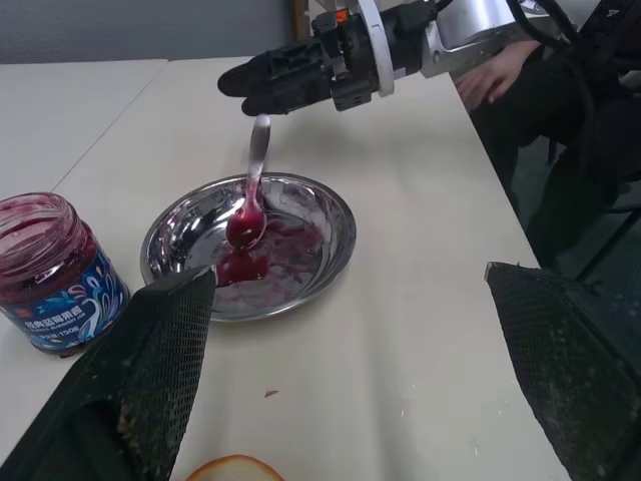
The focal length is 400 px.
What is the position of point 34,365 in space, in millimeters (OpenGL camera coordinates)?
(-159, -67, -220)

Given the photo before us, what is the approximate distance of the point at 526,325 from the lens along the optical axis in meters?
0.082

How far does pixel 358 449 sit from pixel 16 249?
17.9 cm

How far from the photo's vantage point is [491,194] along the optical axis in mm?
309

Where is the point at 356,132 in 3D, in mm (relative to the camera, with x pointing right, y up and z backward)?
(36, 110, -389)

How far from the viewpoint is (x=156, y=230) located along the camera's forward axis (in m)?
0.263

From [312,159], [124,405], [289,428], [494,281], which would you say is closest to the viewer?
[124,405]

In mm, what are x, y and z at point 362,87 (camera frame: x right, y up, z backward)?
(30, 110, -277)

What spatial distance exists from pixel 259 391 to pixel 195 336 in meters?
0.125

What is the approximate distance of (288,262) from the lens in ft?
0.858

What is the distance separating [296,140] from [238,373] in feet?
0.800

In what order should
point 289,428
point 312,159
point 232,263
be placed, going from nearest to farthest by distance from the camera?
point 289,428 → point 232,263 → point 312,159

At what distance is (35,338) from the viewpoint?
0.677 ft

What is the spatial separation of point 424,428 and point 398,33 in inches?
9.60

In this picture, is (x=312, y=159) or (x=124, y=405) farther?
(x=312, y=159)

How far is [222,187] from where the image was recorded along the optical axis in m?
0.295

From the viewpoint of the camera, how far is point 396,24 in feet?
0.878

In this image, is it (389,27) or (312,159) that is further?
(312,159)

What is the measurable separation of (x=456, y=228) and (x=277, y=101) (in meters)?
0.156

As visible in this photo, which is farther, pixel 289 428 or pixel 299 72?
pixel 299 72

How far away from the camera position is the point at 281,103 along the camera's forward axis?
28.5cm

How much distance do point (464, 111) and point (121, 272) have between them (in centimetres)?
35.8

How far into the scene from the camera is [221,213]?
0.958 ft
